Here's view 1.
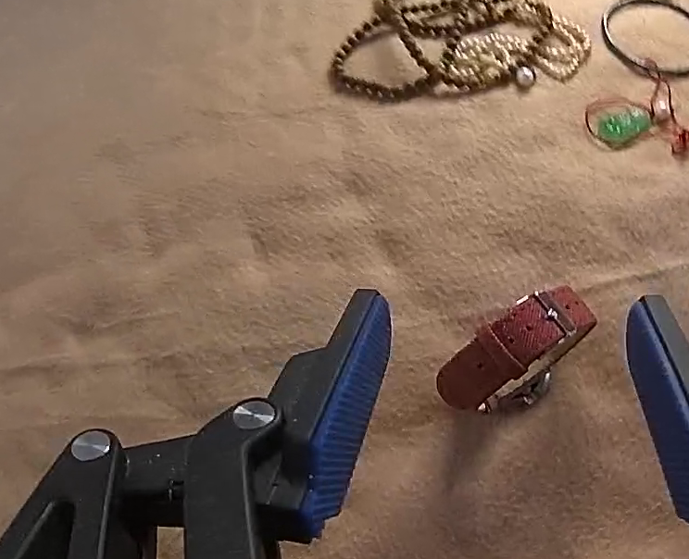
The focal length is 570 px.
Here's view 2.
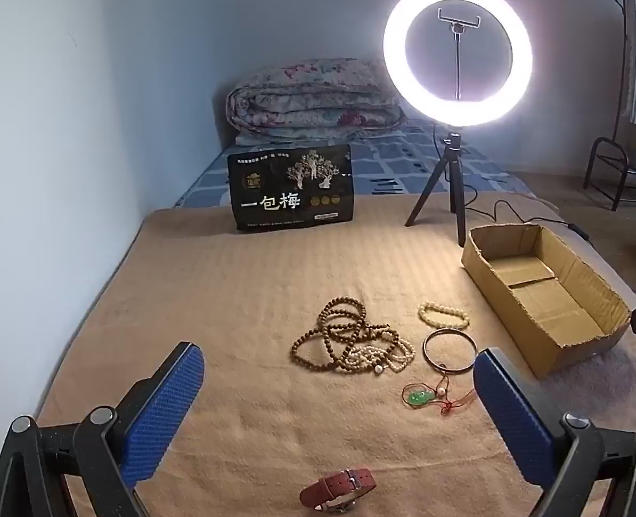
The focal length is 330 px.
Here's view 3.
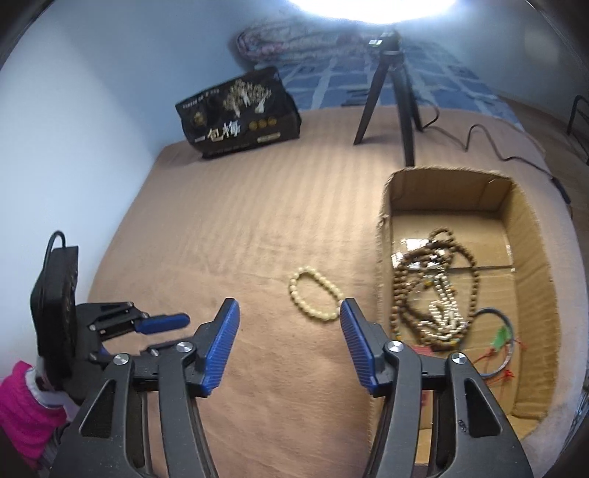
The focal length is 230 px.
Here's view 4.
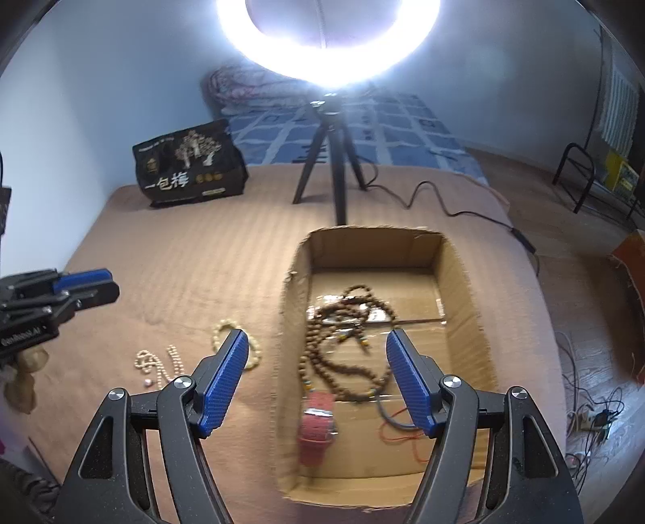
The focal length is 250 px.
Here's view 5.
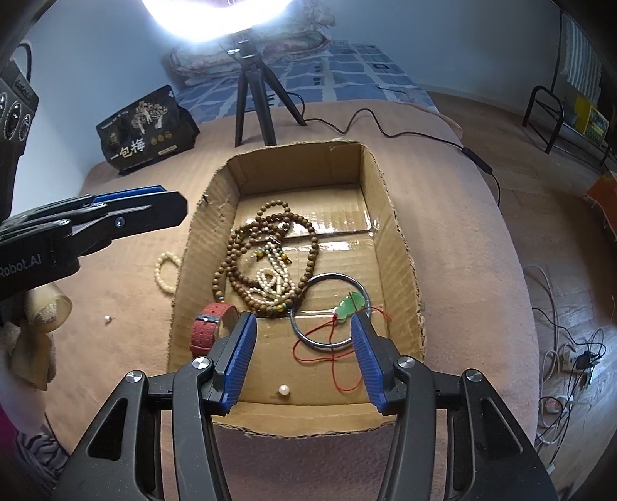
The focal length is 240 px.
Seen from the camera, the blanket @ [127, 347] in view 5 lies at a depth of 21.5cm.
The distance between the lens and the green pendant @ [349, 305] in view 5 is 20.0cm.
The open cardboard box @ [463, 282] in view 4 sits 22.0cm from the camera.
